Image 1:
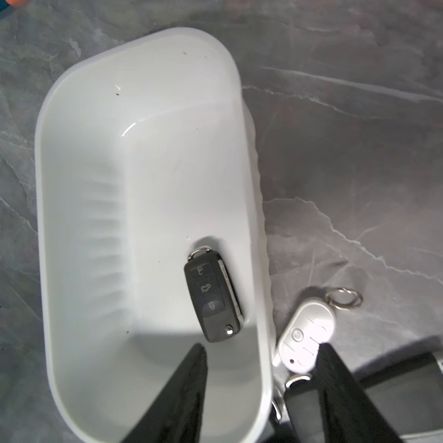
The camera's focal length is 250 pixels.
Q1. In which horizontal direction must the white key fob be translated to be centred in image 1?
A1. left

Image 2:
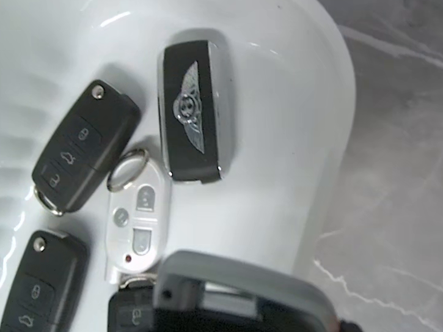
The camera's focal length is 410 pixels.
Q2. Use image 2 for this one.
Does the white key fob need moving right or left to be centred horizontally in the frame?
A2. right

